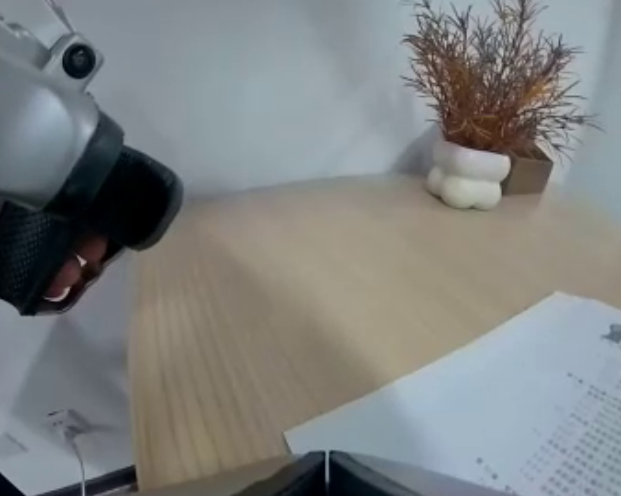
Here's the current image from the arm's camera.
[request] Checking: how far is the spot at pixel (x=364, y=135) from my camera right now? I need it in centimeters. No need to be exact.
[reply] 47 centimeters or so.
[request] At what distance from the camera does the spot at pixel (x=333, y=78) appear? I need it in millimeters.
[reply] The spot at pixel (x=333, y=78) sits about 405 millimeters away.
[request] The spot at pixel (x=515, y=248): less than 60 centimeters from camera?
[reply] Yep
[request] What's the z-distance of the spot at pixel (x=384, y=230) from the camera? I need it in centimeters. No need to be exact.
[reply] It's 29 centimeters away.
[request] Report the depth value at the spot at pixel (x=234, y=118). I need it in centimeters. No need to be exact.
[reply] Close to 38 centimeters.
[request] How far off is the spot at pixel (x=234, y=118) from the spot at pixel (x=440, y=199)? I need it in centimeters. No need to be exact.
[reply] 31 centimeters or so.
